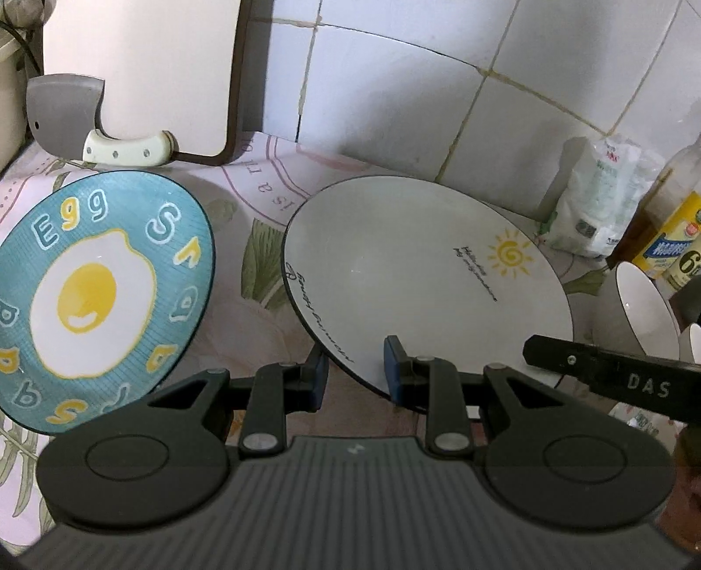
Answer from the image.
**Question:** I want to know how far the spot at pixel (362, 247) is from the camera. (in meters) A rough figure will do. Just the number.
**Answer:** 0.22

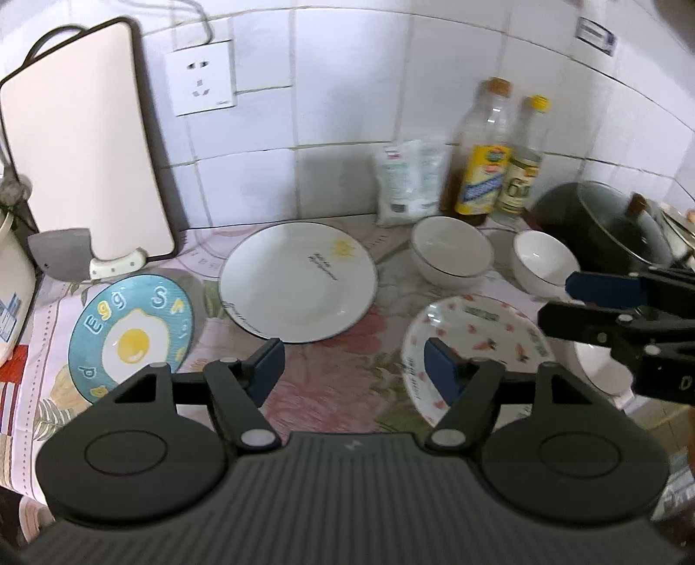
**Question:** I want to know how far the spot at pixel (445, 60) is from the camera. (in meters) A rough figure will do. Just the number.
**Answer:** 0.37

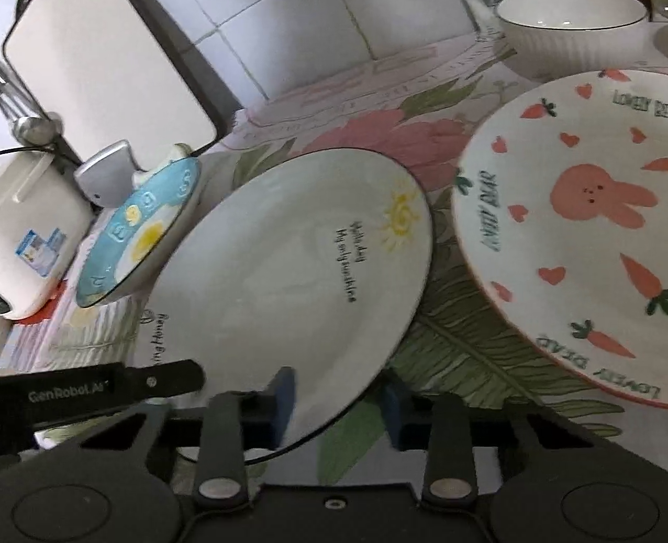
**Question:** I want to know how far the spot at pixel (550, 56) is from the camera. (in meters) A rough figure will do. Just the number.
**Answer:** 0.21

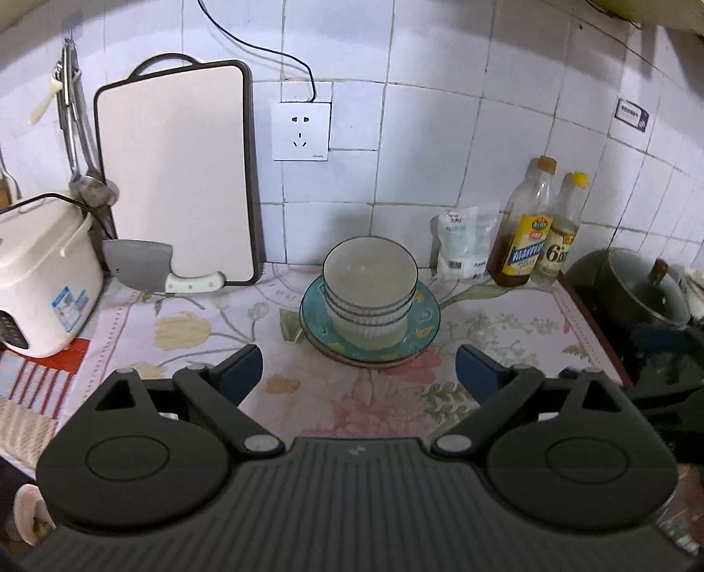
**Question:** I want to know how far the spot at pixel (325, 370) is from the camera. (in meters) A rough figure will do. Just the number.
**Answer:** 0.45

